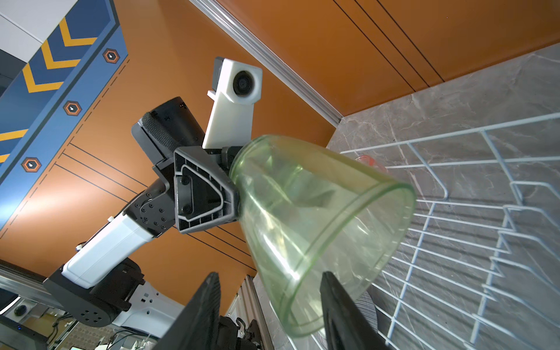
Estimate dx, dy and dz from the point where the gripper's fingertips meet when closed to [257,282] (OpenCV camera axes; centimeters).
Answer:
(-5.5, 32.7, 60.3)

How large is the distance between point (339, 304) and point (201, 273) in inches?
31.50

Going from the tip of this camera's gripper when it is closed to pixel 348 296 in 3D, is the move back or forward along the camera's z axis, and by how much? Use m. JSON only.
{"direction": "back", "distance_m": 0.018}

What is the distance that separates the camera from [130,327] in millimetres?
366

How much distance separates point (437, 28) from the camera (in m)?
0.402

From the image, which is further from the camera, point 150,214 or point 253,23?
point 253,23

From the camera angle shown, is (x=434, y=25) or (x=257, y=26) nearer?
(x=434, y=25)

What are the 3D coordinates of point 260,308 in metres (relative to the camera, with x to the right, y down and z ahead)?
(-0.042, 0.402, 0.605)

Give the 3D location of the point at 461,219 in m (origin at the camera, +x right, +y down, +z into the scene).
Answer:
(0.277, 0.069, 0.289)

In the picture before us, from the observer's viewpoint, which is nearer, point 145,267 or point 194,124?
point 194,124

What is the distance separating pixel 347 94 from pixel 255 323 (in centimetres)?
76.2

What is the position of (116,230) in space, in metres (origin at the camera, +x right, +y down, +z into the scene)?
(-0.221, 0.081, 0.276)

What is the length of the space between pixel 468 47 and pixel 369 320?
52.0 centimetres

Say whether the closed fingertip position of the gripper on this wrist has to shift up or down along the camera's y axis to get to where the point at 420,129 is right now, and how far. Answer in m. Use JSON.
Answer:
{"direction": "up", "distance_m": 0.135}

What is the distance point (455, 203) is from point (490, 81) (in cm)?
24.1

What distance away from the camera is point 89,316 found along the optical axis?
32.2 cm

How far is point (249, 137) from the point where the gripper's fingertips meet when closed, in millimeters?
146

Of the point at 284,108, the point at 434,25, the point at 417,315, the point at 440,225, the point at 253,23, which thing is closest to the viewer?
the point at 417,315

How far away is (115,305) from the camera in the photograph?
0.343 meters

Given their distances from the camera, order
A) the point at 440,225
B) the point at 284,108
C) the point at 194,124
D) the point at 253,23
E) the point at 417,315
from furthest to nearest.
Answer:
1. the point at 284,108
2. the point at 253,23
3. the point at 440,225
4. the point at 417,315
5. the point at 194,124

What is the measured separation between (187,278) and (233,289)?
18.0 centimetres

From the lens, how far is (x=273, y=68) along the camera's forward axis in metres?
0.774

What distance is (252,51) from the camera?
0.752m

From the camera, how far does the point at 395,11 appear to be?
0.420 m

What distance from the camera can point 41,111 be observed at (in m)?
0.591

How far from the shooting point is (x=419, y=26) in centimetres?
41.8

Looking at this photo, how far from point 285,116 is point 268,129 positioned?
0.087 m
